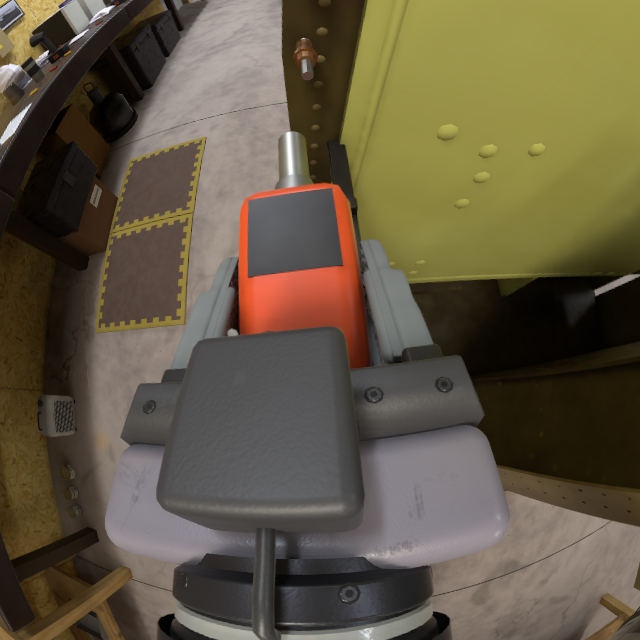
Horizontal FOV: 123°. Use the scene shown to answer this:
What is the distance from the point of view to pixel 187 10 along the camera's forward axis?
7.789 feet

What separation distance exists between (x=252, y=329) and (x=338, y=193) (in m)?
0.074

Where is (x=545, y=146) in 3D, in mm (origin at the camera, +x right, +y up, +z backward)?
(215, 165, -194)

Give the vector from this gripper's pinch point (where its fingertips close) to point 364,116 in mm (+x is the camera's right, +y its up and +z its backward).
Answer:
(43, 126, -31)

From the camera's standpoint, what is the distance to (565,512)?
3.187 ft

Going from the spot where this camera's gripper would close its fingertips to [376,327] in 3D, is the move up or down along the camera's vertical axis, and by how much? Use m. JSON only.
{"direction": "down", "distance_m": 0.029}

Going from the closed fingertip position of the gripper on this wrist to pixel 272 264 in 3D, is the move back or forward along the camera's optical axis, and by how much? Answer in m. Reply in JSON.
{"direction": "back", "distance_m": 0.033}

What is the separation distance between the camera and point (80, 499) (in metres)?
1.126

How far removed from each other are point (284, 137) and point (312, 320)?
12.4 cm

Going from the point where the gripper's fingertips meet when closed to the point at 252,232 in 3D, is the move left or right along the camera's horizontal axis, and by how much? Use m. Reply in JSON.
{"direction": "left", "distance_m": 0.021}

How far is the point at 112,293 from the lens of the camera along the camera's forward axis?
53.53 inches

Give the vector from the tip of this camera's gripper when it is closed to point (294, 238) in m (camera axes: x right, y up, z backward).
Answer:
(-0.002, 0.008, 0.031)

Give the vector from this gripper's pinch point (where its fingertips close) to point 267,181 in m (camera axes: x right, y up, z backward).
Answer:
(-0.267, 0.703, -1.289)

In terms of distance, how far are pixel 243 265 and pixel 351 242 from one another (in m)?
0.048

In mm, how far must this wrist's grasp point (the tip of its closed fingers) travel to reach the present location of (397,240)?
284

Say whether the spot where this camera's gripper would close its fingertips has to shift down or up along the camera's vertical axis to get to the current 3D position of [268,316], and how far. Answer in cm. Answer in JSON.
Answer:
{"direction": "down", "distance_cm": 2.5}

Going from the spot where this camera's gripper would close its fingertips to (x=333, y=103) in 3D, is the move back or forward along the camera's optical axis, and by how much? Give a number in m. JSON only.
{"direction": "forward", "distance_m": 0.025}

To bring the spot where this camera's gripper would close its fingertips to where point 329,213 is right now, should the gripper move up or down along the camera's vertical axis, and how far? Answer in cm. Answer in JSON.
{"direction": "up", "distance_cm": 2.1}

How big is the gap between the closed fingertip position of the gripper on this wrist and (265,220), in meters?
0.037

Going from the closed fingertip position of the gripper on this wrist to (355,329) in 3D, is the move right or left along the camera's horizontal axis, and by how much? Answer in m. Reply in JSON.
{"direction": "right", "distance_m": 0.023}
